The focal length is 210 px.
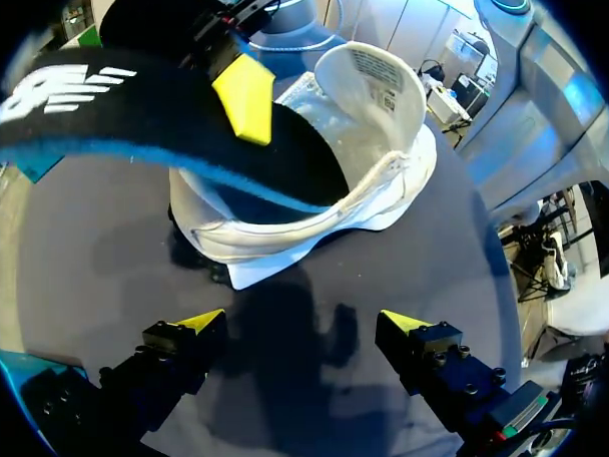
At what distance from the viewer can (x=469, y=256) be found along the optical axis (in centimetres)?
22.0

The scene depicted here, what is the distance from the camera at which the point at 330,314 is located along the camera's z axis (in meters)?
0.178

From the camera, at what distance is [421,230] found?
0.732ft

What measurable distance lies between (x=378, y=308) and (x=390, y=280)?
31 millimetres

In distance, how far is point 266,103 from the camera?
8.0 cm

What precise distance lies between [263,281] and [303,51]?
1.645ft

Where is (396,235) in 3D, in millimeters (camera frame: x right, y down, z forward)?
(100, 7, 216)

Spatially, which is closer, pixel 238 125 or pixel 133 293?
pixel 238 125

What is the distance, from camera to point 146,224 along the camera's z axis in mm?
185

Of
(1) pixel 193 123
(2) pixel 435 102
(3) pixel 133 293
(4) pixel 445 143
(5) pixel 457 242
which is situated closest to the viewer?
(1) pixel 193 123

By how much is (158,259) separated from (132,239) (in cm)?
4.7

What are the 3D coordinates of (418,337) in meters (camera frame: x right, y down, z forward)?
(0.049, 0.046, 0.072)

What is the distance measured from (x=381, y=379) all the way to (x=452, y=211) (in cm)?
22.9

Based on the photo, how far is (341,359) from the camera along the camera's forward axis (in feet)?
0.535

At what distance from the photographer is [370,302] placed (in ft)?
0.610

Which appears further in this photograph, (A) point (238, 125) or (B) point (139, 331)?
(B) point (139, 331)

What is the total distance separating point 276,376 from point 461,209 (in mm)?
311

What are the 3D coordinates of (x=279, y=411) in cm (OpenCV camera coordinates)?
(-2.2, 16.5, 13.7)

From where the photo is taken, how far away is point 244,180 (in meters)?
0.073

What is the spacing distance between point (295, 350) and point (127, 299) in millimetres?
179

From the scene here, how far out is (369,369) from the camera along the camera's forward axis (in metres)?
0.161

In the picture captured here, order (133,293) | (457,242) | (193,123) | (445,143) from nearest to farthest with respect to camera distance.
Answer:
(193,123), (133,293), (457,242), (445,143)

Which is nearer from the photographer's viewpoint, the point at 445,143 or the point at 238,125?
the point at 238,125
